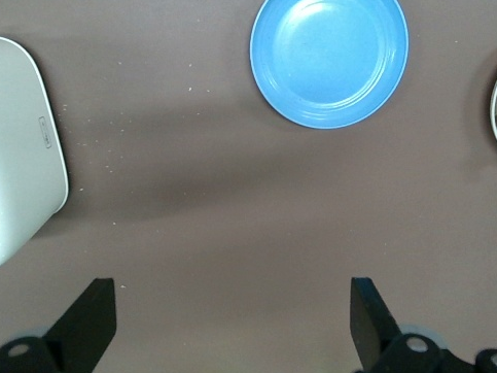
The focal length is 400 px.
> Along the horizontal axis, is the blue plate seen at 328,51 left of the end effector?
Nope
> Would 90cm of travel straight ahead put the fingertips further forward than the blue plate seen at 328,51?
Yep
